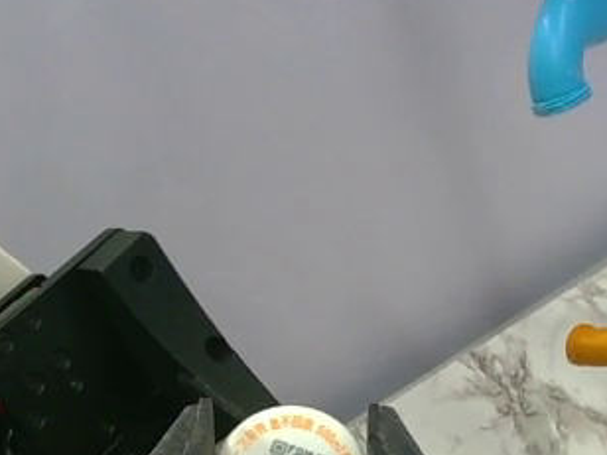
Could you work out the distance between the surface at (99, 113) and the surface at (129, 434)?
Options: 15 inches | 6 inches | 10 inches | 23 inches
15 inches
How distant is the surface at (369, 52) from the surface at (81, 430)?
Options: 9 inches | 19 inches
19 inches
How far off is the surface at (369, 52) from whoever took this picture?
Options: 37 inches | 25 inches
25 inches
